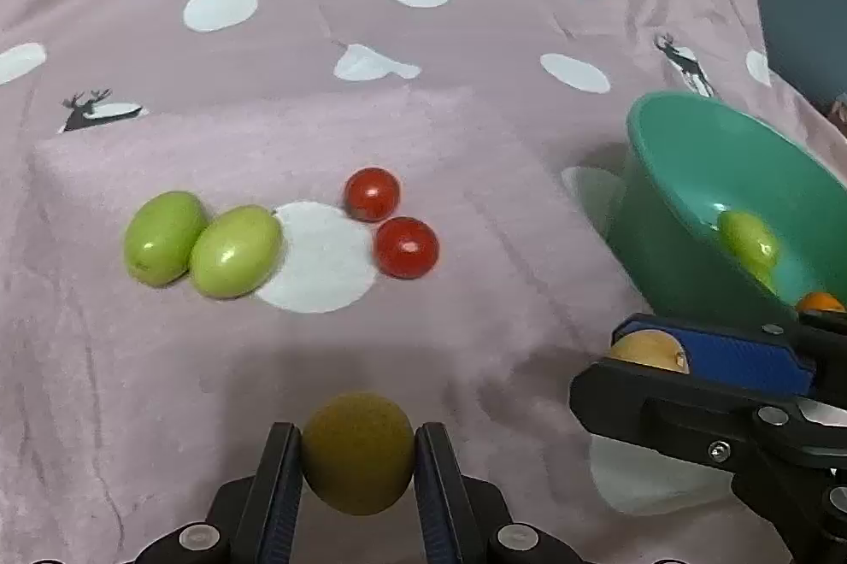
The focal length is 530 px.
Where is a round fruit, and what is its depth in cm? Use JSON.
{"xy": [359, 463], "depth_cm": 10.8}
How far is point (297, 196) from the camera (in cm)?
27.8
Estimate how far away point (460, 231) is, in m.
0.26
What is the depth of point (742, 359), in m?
0.11
